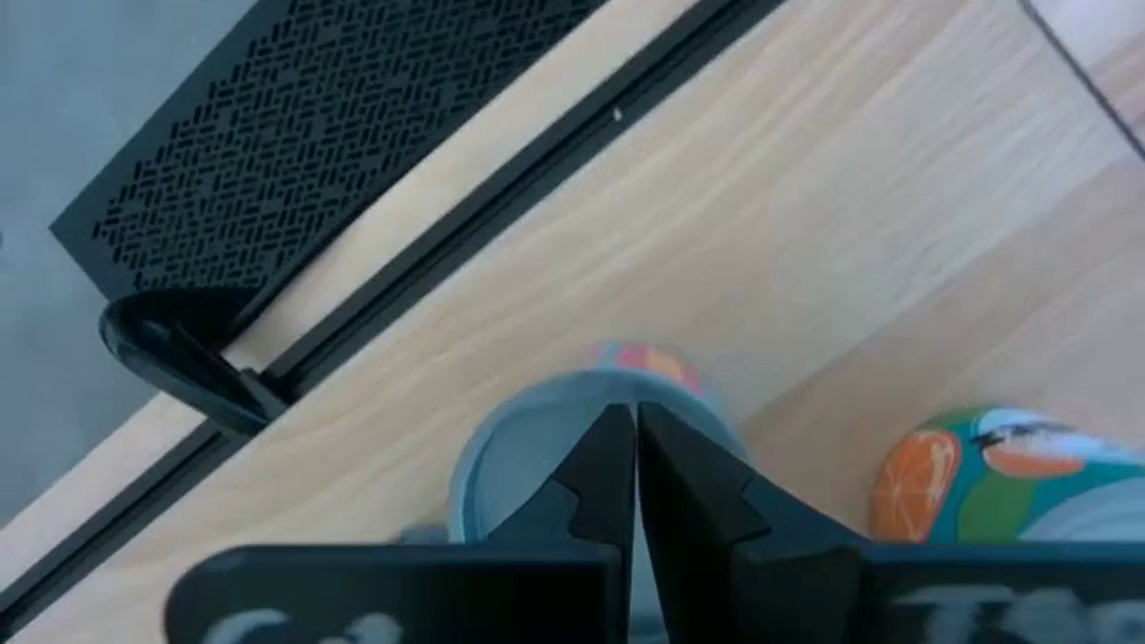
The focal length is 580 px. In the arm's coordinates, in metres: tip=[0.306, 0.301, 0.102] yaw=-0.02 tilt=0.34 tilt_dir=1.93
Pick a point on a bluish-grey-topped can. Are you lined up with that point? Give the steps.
Bluish-grey-topped can: pixel (539, 455)
Where the gripper would land: (640, 386)
Offset right in the image ~ -0.021 m
Offset up in the image ~ -0.009 m
Image right, in the arm's axes = (cos(yaw), sin(yaw)) = (cos(-0.02), sin(-0.02)) = (1.000, -0.020)
Image up, in the arm's axes = (-sin(yaw), cos(yaw)) = (0.020, 1.000)
Move = offset right * image right + offset up * image up = -0.021 * (1.000, -0.020) + (-0.009) * (0.020, 1.000) = (-0.021, -0.009) m
New position = tip + move = (0.306, 0.301) + (-0.021, -0.009) = (0.285, 0.292) m
Distance to move = sqrt((-0.021)**2 + (-0.009)**2) = 0.023 m
Lined up (within 0.02 m)? 0.023 >= 0.02, so no
